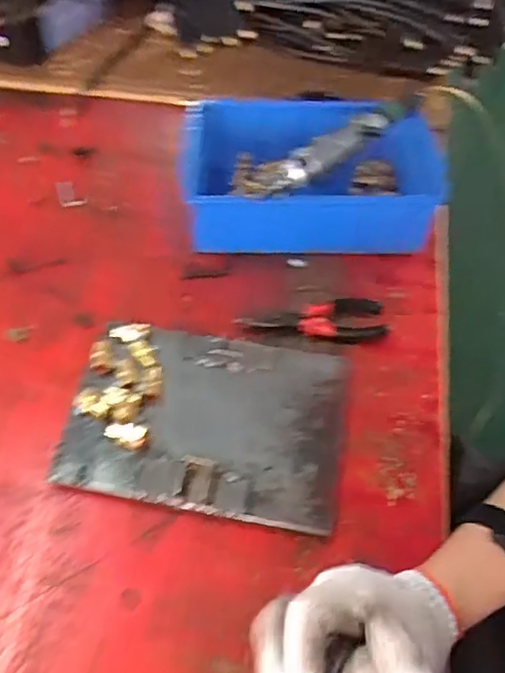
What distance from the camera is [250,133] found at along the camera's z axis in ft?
2.610

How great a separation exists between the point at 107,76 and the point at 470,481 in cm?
80.7

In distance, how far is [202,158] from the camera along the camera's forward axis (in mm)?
797

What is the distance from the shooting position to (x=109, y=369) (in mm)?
579

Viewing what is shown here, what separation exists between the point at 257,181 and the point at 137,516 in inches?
18.12

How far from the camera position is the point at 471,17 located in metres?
0.980

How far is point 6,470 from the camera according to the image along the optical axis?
21.07 inches

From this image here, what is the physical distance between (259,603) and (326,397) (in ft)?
0.672

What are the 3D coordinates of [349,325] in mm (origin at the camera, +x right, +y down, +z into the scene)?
(104, -10, 651)

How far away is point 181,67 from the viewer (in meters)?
0.992

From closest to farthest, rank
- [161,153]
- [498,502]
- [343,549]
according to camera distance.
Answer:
1. [498,502]
2. [343,549]
3. [161,153]

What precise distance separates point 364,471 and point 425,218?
31.2 centimetres

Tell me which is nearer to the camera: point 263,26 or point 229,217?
point 229,217

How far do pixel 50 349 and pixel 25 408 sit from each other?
0.072 meters

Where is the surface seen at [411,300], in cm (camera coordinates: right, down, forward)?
(18.0, -3.9, 70.0)

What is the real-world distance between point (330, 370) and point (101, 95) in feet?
2.028

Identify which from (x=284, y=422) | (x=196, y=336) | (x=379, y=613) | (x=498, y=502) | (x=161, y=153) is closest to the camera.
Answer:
(x=379, y=613)

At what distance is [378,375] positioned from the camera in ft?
2.019

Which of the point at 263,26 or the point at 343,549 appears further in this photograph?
the point at 263,26

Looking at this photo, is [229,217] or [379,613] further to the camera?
[229,217]

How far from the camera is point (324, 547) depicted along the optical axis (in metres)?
0.492

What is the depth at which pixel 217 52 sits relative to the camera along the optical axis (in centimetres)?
99.5

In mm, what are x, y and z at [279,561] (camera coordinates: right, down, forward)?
(23, 190, 487)
